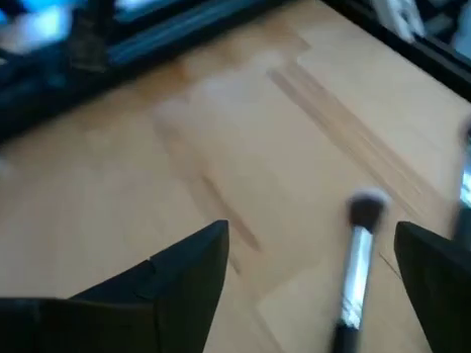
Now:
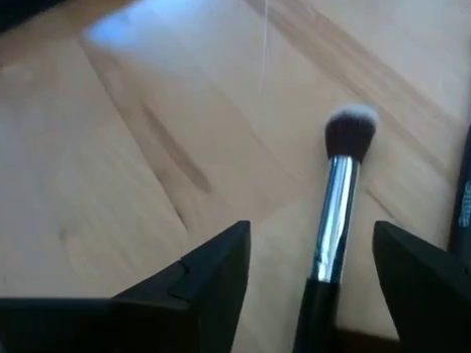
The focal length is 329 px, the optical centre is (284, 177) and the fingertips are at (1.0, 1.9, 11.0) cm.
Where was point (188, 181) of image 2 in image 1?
[241, 240]
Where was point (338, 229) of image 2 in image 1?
[359, 282]
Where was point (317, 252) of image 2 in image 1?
[341, 300]
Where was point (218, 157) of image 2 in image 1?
[265, 221]
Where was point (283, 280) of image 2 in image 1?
[313, 323]
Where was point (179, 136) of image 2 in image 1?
[233, 202]
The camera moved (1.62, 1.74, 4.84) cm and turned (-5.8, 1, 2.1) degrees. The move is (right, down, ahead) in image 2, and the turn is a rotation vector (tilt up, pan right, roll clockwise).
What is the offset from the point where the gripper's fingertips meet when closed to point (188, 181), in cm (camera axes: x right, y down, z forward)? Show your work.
Match in image 1: (241, 240)
Lens distortion: small
Without the rotation = (241, 240) rotated by (5.8, -1, -2.1) degrees = (238, 208)
Disparity in x = 238 - 188 = 50 px
Pixels from centre = 238 - 284 = -46 px
Depth = (focal length * move right - pixels from centre * move ahead) / disparity = (329 * 1.62 - (-46) * 4.84) / 50 = (532.98 - (-222.64)) / 50 = 755.62 / 50 = 15.1 cm
Right of the camera = (x - centre x) * depth / focal length = (188 - 284) * 15.1 / 329 = -4.4 cm
Down from the camera = (y - centre y) * depth / focal length = (181 - 177) * 15.1 / 329 = 0.2 cm
From the fingertips = (right, down, depth) - fingertips = (-4.4, 0.2, 15.1) - (1.0, 1.9, 11.0) = (-5.4, -1.7, 4.1) cm
Is that point where the fingertips would close? no
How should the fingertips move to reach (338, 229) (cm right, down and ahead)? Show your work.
Match in image 1: (359, 282)
Lens distortion: small, but there's too little parallax to triangulate reliably
Estimated depth ~ 12.2 cm
Right of the camera = (x - centre x) * depth / focal length = (338 - 284) * 12.2 / 329 = 2.0 cm
Down from the camera = (y - centre y) * depth / focal length = (229 - 177) * 12.2 / 329 = 1.9 cm
From the fingertips = (right, down, depth) - fingertips = (2.0, 1.9, 12.2) - (1.0, 1.9, 11.0) = (1.0, 0.0, 1.2) cm
Is that point where the fingertips would close? maybe
